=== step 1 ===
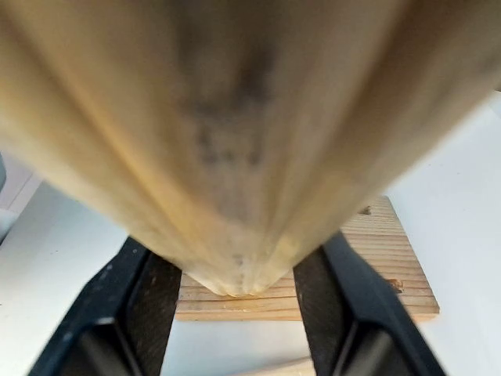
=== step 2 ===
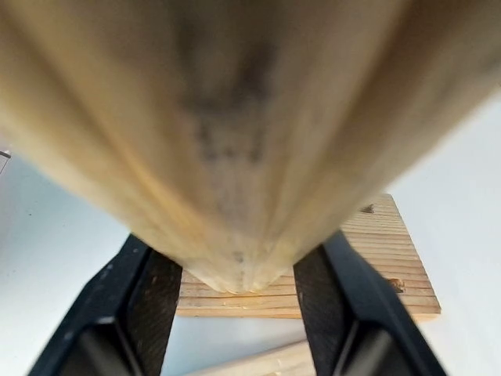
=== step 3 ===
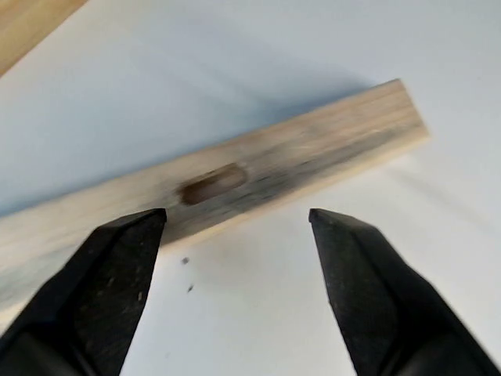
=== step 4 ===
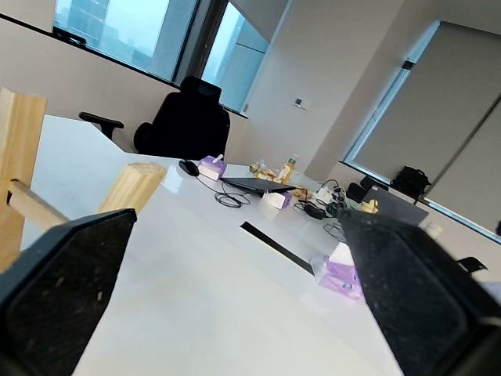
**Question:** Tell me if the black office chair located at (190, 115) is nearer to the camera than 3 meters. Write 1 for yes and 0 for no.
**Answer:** 1

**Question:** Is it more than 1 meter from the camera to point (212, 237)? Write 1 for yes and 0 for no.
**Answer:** 0

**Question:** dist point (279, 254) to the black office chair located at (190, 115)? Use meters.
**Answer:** 1.196 meters

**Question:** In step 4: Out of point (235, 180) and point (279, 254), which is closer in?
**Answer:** point (279, 254)

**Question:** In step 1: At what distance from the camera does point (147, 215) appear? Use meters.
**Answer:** 0.061 meters

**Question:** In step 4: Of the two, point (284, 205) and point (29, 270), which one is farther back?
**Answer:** point (284, 205)

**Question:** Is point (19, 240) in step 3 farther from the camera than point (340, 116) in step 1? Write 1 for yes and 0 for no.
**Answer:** 1

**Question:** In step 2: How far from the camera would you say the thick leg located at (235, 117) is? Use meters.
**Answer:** 0.044 meters

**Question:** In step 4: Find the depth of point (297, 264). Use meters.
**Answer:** 0.653 meters

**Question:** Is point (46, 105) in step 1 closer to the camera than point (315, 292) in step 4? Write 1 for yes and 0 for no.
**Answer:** 1

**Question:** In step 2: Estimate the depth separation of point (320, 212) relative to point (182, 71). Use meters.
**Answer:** 0.023 meters

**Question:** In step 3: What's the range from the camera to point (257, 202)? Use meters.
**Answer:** 0.110 meters

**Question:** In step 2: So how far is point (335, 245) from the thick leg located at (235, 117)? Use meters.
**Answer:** 0.047 meters

